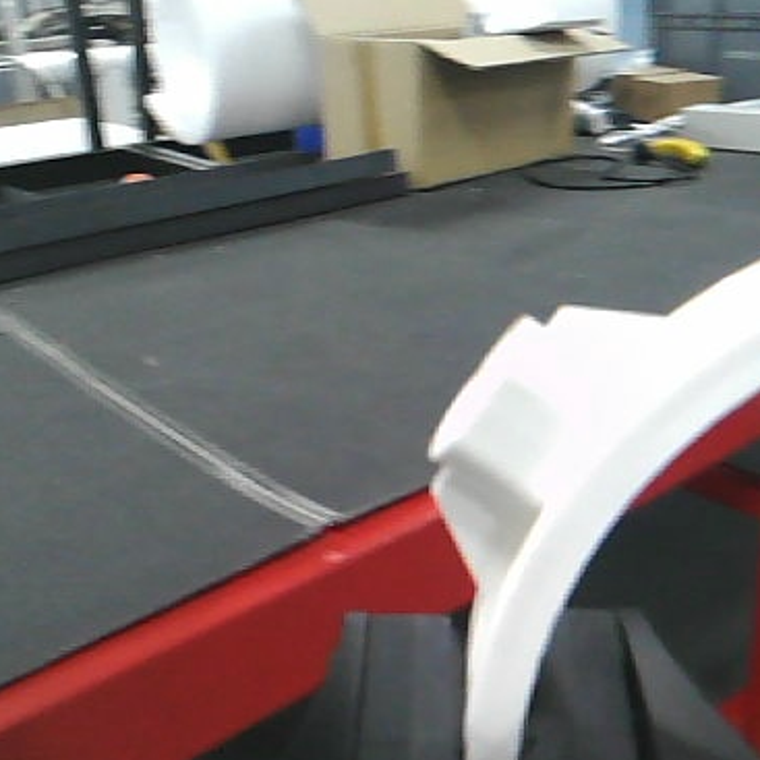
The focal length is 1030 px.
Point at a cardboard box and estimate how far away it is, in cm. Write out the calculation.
Location: (678, 90)
Edges: (616, 102), (719, 78)
Size in pixels = √((719 − 616)² + (102 − 78)²) = 106 px
Physical size ≈ 27.1 cm
Distance = focal length × physical size / size in pixels = 1030 × 27.1 / 106 = 263.3 cm
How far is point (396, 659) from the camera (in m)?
0.108
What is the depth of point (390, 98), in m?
2.098
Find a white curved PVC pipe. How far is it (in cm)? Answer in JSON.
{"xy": [585, 400], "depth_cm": 10.2}
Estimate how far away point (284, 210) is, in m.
1.871
